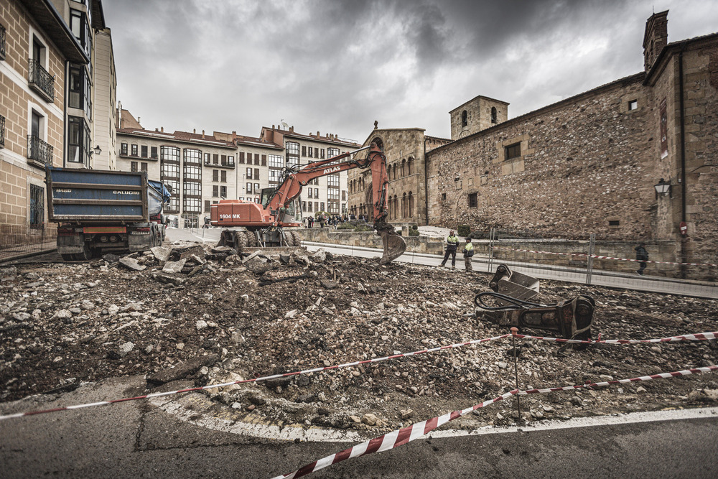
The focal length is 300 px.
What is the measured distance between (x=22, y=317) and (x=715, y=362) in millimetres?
10056

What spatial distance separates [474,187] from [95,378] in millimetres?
23118

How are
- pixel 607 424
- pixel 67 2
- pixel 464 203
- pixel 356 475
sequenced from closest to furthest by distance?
pixel 356 475
pixel 607 424
pixel 67 2
pixel 464 203

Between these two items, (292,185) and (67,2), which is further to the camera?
(67,2)

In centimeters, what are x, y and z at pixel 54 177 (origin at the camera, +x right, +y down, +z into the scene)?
(-842, -171, 835)

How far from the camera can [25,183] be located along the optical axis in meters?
11.2

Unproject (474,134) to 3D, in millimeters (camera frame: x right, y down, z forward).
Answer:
(8622, -7843, 22609)

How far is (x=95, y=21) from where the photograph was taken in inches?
843

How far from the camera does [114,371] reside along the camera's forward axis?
11.9 ft

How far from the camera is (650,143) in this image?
541 inches

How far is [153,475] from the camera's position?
212 cm

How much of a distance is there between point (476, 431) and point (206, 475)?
216 cm

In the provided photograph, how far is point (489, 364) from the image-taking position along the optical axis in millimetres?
3900

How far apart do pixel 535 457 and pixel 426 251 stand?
14852 mm

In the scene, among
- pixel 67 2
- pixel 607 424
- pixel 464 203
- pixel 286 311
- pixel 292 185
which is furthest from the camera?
pixel 464 203

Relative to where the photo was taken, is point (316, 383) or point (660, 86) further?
point (660, 86)

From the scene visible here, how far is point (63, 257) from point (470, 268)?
13.3 m

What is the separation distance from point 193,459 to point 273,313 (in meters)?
3.22

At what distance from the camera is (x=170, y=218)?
50969 millimetres

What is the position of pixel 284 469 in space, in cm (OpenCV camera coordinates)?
(-54, 167, 220)

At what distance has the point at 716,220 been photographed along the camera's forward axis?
9.85 metres

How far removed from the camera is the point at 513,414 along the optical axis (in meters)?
2.90

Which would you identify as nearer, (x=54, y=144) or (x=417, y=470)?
(x=417, y=470)
